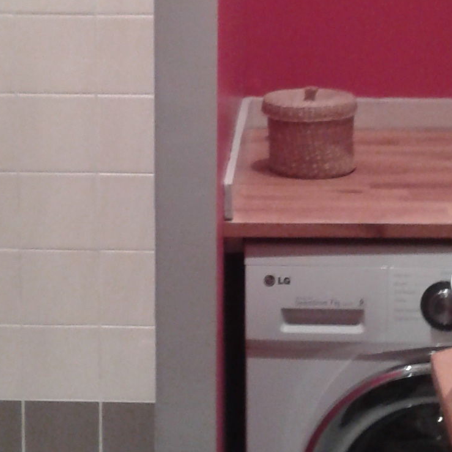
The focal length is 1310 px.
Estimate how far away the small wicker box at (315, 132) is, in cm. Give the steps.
Endpoints: (261, 108), (356, 108)
Actual size: about 16.4 cm
Size in pixels = 356 - 261 = 95 px
Distance from the camera = focal length * actual size / size in pixels = 1310 * 16.4 / 95 = 226.1 cm
